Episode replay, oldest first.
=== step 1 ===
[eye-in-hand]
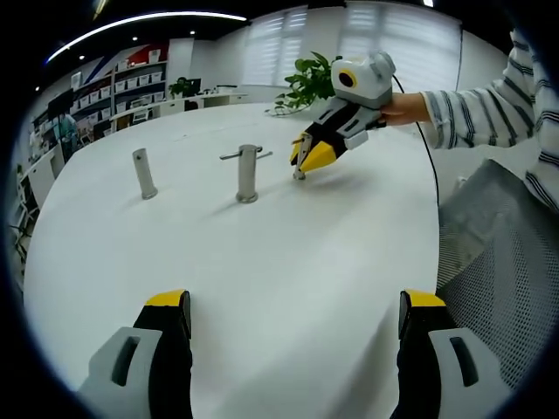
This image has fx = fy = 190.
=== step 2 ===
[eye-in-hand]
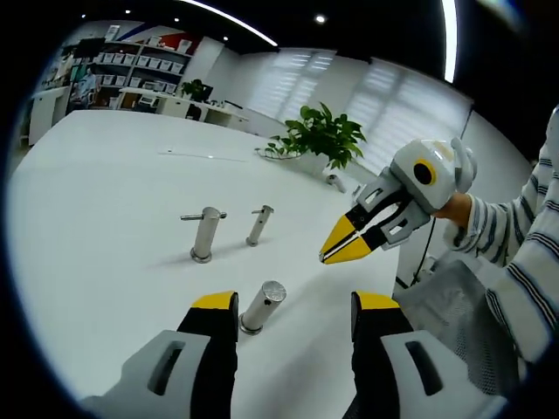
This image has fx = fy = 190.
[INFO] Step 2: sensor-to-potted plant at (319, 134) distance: 79 cm.
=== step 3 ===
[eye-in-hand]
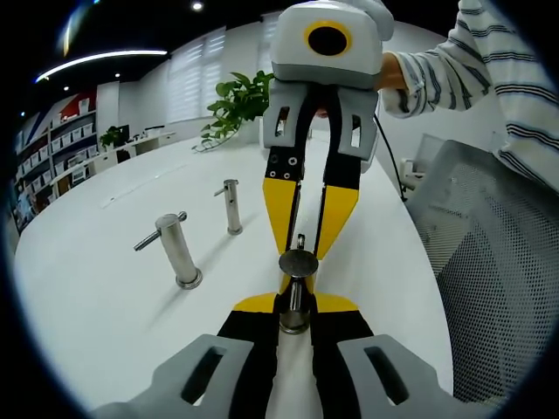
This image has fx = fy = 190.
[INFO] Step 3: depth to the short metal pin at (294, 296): 9 cm.
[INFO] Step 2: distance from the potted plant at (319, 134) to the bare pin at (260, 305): 80 cm.
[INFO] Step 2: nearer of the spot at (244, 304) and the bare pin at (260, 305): The bare pin at (260, 305).
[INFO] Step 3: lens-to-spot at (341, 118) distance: 11 cm.
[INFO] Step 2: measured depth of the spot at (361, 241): 18 cm.
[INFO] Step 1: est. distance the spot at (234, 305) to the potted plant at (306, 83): 87 cm.
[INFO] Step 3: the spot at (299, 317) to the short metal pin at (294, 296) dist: 3 cm.
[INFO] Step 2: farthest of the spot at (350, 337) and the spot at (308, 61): The spot at (308, 61).
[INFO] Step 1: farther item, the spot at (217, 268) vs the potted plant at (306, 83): The potted plant at (306, 83).
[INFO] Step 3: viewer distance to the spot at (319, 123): 222 cm.
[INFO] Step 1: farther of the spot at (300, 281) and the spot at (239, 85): The spot at (239, 85).
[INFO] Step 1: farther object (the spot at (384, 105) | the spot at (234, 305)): The spot at (384, 105).
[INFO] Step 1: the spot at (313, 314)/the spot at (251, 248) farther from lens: The spot at (251, 248).
